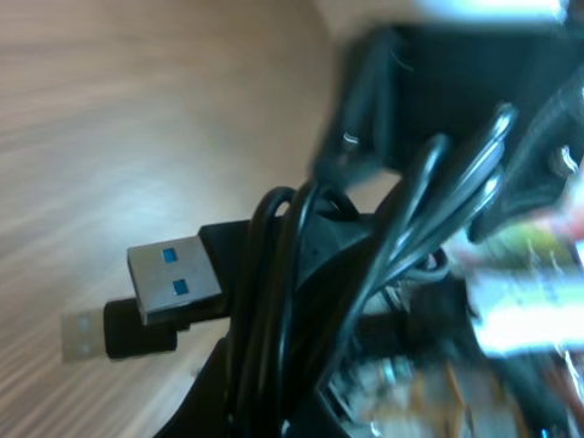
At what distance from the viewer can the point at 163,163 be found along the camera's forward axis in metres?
0.367

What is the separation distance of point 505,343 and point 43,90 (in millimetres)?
460

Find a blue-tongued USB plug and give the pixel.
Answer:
[172, 279]

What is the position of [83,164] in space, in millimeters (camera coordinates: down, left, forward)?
(-43, 166, 300)

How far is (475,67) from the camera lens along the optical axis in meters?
0.143

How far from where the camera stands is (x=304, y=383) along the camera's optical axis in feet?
0.235

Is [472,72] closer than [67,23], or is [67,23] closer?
[472,72]

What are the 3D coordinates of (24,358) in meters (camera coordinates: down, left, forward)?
(0.087, 0.166, 0.229)

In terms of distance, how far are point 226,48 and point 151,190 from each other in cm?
26.3

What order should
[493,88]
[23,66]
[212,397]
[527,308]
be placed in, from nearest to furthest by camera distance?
[212,397]
[493,88]
[23,66]
[527,308]

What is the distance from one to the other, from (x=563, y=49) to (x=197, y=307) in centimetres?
13.9

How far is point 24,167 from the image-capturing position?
263 millimetres

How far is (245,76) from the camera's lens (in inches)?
20.70

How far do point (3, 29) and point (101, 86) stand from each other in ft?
0.263

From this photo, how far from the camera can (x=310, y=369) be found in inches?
3.34

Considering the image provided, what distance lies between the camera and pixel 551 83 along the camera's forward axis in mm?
130

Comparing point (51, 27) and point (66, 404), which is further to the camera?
point (51, 27)

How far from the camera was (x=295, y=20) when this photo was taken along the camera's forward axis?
709 millimetres
